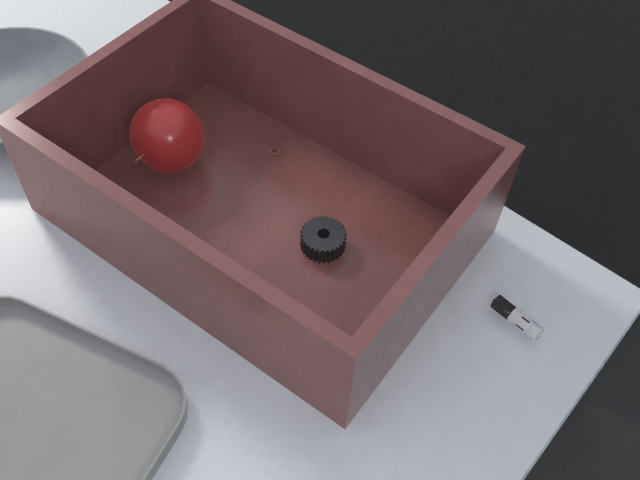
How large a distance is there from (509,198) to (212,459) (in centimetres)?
79.2

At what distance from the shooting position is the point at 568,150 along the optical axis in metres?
1.068

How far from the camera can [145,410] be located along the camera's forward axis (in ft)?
1.946

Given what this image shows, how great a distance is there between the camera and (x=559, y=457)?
4.417 ft

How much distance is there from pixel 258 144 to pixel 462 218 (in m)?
0.285

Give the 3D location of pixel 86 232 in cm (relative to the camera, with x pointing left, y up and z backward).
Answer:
(21.4, 0.7, -66.6)

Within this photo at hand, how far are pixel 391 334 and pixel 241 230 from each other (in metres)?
0.219

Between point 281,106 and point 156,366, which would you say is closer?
point 156,366

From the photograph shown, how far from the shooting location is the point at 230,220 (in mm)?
717

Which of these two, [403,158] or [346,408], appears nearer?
[346,408]

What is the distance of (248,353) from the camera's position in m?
0.614

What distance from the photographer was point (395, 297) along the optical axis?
0.529 m

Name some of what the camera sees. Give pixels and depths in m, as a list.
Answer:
- battery (517, 317): 0.648 m

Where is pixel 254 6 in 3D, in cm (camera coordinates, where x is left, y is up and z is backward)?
(12.3, 43.7, -136.0)

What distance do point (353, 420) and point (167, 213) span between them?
27.8cm

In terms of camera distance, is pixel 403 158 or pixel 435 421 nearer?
pixel 435 421

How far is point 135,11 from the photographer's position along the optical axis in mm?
920

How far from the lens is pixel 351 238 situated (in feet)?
2.325
